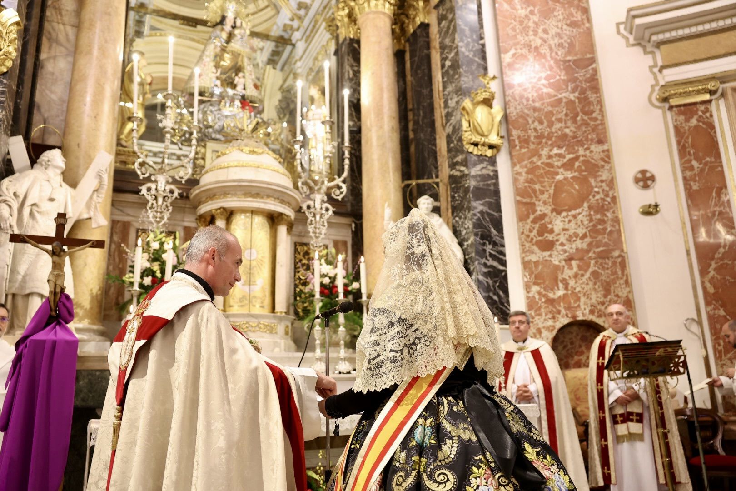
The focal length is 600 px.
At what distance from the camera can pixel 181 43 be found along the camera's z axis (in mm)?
10867

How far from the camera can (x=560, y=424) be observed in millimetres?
5488

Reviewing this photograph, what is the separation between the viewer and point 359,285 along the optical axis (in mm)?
7266

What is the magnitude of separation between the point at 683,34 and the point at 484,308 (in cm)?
680

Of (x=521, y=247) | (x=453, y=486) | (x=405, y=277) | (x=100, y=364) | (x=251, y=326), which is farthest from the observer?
(x=521, y=247)

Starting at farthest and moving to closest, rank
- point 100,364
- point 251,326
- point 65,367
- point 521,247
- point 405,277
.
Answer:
point 521,247 > point 251,326 > point 100,364 > point 65,367 > point 405,277

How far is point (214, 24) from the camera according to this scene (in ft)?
30.6

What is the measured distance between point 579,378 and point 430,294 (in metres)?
5.23

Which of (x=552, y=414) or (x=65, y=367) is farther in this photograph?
(x=552, y=414)

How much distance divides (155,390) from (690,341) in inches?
249

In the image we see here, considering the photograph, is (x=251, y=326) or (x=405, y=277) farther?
(x=251, y=326)

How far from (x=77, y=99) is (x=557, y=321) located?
6.03 metres

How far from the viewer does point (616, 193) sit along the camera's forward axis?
7492mm

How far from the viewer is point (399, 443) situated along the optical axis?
7.72 ft

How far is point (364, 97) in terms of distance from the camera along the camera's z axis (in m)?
8.76

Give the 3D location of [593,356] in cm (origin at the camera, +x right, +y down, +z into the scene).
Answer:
(223, 110, 597)

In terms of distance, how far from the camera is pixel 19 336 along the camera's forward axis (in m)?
5.11

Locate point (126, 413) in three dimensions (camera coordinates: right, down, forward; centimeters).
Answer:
(-101, 71, 252)

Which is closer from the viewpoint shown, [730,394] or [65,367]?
[65,367]

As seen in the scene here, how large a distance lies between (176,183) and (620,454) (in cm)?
609

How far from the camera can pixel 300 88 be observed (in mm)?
6418

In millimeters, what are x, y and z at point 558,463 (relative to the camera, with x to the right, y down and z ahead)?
(746, 855, 2361)

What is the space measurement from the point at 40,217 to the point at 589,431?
5494 millimetres
